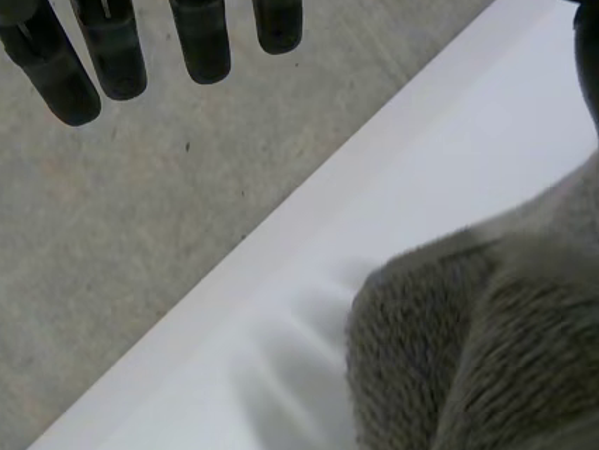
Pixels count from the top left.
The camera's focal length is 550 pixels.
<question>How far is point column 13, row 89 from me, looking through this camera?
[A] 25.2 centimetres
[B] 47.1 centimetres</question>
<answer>B</answer>
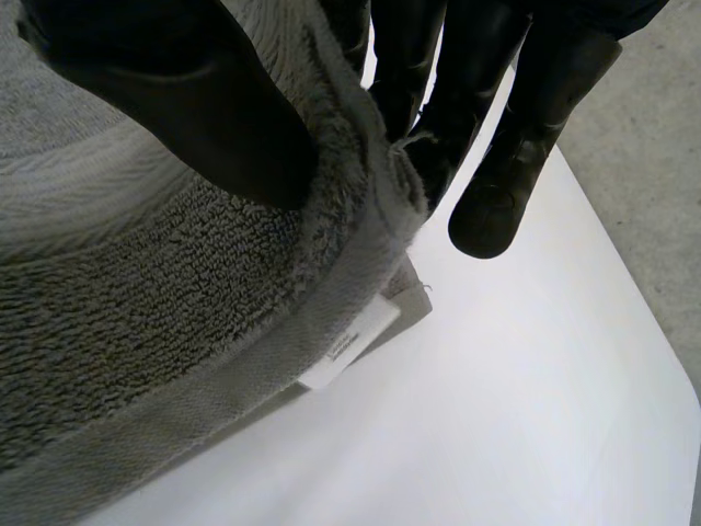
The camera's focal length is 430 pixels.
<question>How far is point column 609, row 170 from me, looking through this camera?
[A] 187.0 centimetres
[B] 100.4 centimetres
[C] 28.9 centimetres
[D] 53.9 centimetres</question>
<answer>D</answer>
